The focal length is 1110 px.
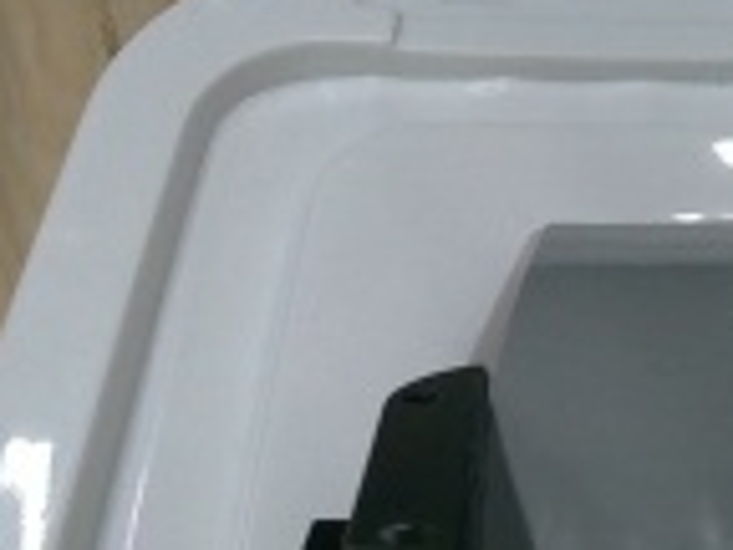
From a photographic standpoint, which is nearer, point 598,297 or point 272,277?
point 598,297

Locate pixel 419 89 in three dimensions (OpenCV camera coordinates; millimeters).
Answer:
(9, -29, 178)

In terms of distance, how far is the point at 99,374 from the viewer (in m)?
0.132

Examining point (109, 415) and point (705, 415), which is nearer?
point (705, 415)

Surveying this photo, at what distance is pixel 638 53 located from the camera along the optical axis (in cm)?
17.2

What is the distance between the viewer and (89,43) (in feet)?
1.270

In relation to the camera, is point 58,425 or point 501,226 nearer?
point 58,425

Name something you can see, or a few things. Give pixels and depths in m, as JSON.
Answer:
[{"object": "white lid", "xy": [190, 353], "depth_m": 0.145}]

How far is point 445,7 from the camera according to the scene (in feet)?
0.598

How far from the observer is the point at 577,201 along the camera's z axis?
15.8 cm

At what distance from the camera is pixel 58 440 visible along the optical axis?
124 mm

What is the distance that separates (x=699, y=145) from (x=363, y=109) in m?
0.052

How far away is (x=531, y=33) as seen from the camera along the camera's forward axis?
0.177 m

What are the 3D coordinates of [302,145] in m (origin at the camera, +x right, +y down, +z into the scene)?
(-0.009, -0.019, 0.172)

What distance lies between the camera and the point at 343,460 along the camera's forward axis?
125 mm

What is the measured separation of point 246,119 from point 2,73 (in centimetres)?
23.0

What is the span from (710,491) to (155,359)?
3.22 inches
